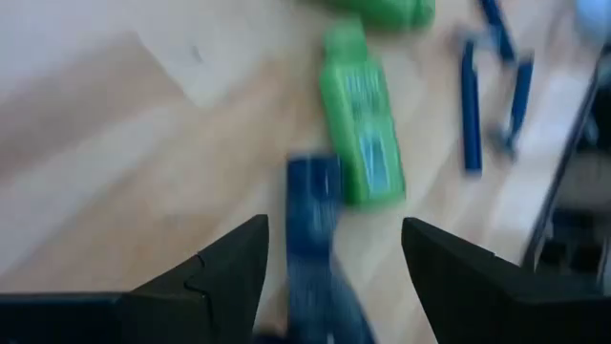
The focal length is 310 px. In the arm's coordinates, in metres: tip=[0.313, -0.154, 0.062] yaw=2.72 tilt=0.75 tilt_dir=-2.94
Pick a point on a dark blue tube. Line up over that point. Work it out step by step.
Dark blue tube: pixel (312, 204)
Spot straight below the gripper: (285, 222)
Error right in the picture ≈ 0.008 m
Error up in the picture ≈ 0.008 m
Picture right, in the arm's axes = (cos(yaw), sin(yaw)) = (cos(2.72), sin(2.72)) = (-0.912, 0.409)
Picture up, in the arm's axes = (-sin(yaw), cos(yaw)) = (-0.409, -0.912)
Move = error right × picture right + error up × picture up = 0.008 × (-0.912, 0.409) + 0.008 × (-0.409, -0.912) = (-0.011, -0.004) m
Goal = tip + move = (0.313, -0.154) + (-0.011, -0.004) = (0.302, -0.158) m
Length of the move = √((-0.011)² + (-0.004)²) = 0.012 m
Lined up before the move (within 0.02 m)? 0.012 < 0.02, so yes
